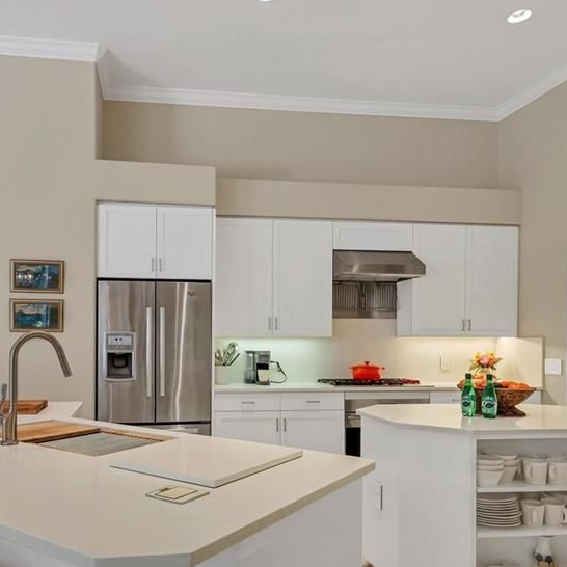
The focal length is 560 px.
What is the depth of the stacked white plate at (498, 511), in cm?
248.4
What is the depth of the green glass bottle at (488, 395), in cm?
268.8
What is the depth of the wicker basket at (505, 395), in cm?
274.8
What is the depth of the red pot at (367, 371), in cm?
487.9
